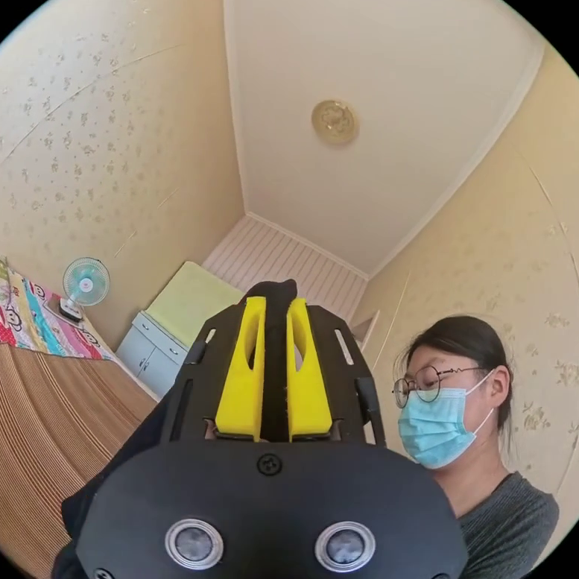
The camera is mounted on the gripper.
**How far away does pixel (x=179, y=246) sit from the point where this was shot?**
Somewhere near 237.3 cm.

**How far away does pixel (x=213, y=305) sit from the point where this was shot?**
Somewhere near 240.4 cm.

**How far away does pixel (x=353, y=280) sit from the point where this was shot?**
Somewhere near 329.1 cm.

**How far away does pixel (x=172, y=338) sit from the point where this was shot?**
Somewhere near 205.7 cm.

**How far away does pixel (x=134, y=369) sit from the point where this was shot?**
Somewhere near 183.3 cm.

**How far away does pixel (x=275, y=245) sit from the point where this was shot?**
Somewhere near 329.6 cm.

